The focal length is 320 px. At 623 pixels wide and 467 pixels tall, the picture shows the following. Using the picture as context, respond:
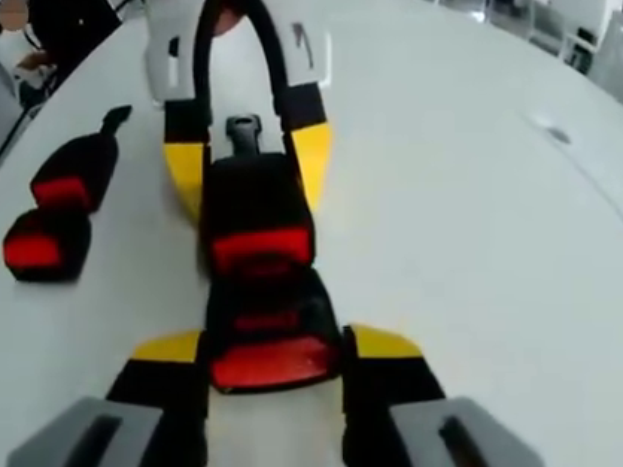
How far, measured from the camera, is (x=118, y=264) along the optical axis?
149 millimetres

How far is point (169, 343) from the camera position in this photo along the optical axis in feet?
0.299

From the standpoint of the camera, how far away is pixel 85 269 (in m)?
0.143

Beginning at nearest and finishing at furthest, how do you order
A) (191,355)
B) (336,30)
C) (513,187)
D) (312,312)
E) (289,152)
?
1. (191,355)
2. (312,312)
3. (289,152)
4. (513,187)
5. (336,30)

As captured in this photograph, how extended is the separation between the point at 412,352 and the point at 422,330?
5.2 cm

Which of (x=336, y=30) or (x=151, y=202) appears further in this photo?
(x=336, y=30)

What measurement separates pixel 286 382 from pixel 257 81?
29.8cm

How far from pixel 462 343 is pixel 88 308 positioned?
18.5 centimetres

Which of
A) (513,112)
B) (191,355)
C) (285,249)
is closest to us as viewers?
(191,355)

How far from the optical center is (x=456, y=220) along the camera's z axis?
0.185 meters

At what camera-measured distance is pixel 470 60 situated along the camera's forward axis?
0.424 m

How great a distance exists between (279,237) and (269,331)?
0.043 meters

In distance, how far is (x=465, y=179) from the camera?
0.696 ft

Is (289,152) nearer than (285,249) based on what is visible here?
No

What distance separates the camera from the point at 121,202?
0.589ft

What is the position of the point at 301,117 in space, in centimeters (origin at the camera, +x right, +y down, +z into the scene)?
(-0.4, -5.9, 15.3)

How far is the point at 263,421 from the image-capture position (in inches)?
4.28

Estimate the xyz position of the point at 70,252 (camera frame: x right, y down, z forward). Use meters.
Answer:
(-0.123, 0.014, 0.129)

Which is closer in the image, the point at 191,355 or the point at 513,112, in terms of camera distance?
the point at 191,355

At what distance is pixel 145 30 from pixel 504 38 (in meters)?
0.961

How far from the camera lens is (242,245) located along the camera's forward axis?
131 mm

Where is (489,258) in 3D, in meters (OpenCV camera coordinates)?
(0.106, 0.018, 0.166)

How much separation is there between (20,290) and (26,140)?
0.223 metres
